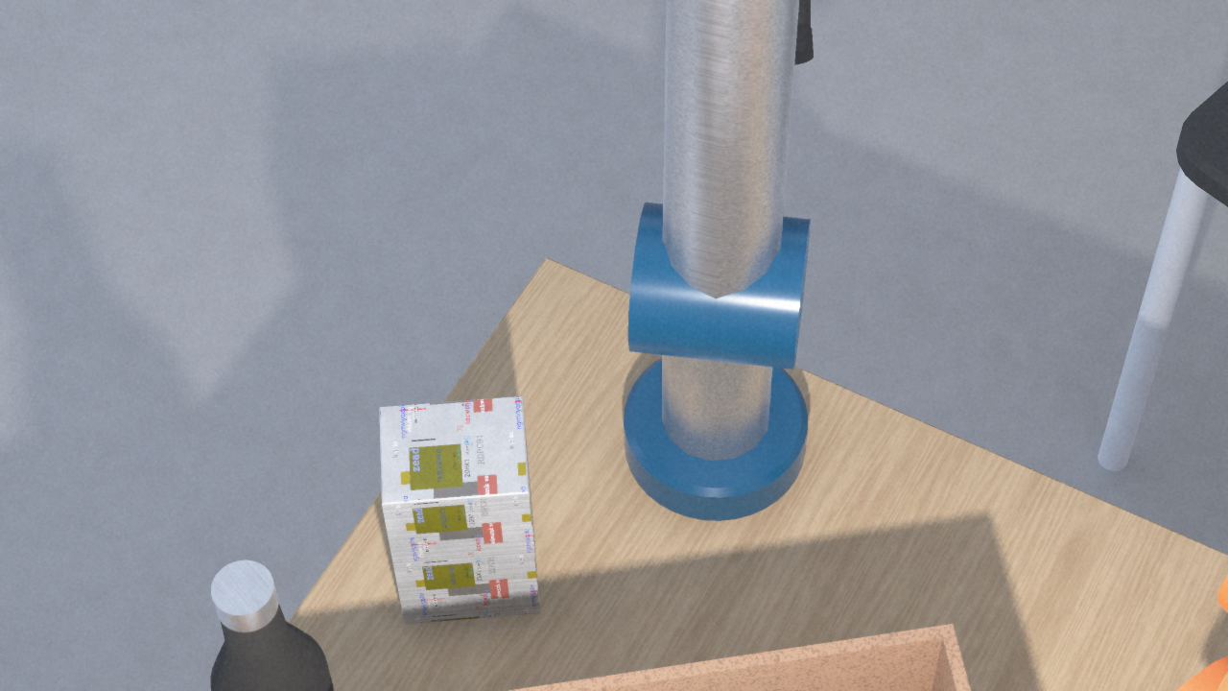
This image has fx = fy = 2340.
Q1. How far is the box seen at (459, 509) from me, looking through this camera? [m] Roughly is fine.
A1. Looks like 1.3m.

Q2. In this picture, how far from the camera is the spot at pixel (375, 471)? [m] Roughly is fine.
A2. 2.2m or so.

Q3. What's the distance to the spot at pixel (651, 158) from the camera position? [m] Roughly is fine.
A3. It's about 2.4m away.

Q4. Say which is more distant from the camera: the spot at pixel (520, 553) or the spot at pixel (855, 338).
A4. Probably the spot at pixel (855, 338).

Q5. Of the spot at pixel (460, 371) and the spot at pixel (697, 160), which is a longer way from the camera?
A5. The spot at pixel (460, 371).

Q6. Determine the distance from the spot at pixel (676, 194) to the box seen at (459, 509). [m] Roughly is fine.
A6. They're about 0.2m apart.

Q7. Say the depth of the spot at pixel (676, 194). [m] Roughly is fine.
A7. Maybe 1.2m.

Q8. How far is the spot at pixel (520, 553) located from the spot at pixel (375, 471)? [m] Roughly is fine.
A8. My estimate is 0.9m.

